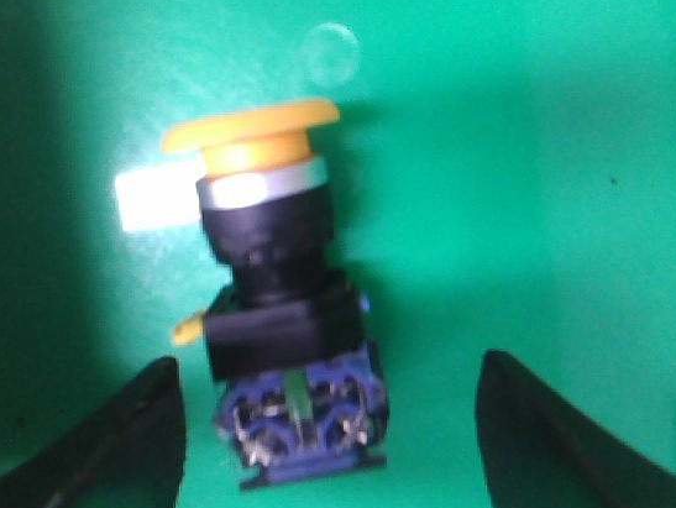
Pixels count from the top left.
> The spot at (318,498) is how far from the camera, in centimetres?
Roughly 16.9 cm.
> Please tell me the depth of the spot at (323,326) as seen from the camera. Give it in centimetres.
I'd say 13.3 cm.
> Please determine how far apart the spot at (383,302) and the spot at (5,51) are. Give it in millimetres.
Roughly 114 mm.
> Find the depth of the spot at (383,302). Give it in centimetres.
The spot at (383,302) sits about 16.3 cm away.
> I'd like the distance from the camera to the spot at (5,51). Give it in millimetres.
Depth: 149 mm.
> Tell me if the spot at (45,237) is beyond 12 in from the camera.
no
